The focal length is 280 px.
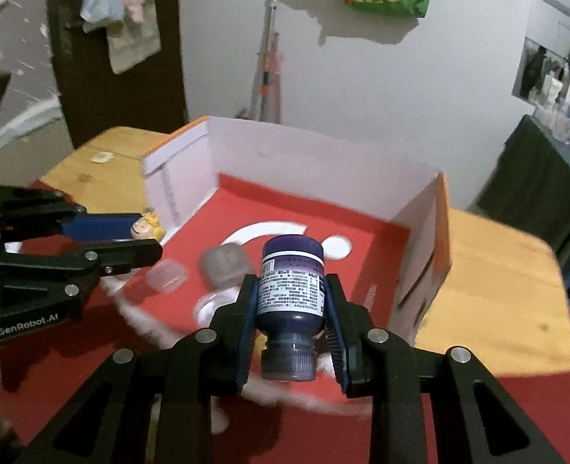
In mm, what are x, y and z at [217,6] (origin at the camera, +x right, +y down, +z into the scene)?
(-359, -1154, 1059)

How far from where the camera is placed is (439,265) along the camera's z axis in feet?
0.569

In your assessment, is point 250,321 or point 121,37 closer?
point 250,321

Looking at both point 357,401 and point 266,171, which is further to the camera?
point 266,171

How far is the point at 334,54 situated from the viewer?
104.9 centimetres

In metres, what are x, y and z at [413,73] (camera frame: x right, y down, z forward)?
(0.549, -0.667, 0.954)

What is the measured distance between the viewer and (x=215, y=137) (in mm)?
326

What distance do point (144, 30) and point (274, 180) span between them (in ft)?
4.396

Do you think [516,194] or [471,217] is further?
[516,194]

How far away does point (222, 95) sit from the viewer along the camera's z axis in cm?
144.8

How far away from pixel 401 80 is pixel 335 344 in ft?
4.078

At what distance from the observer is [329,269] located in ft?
0.952

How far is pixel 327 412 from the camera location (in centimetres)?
18.7

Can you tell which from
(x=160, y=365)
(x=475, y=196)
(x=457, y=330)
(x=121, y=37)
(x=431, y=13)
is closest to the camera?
(x=160, y=365)

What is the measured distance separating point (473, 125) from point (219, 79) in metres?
1.346

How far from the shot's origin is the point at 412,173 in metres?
0.255

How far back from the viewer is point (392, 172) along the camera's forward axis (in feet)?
0.871

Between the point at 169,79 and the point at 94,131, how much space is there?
590 mm

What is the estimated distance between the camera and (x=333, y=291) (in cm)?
10.5

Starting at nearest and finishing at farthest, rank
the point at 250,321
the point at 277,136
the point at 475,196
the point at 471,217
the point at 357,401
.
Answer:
1. the point at 250,321
2. the point at 357,401
3. the point at 277,136
4. the point at 471,217
5. the point at 475,196

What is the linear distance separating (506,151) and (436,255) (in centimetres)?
122.9

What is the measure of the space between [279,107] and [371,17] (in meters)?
0.660

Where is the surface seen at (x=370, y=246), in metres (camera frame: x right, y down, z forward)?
(0.098, 0.017, 0.309)
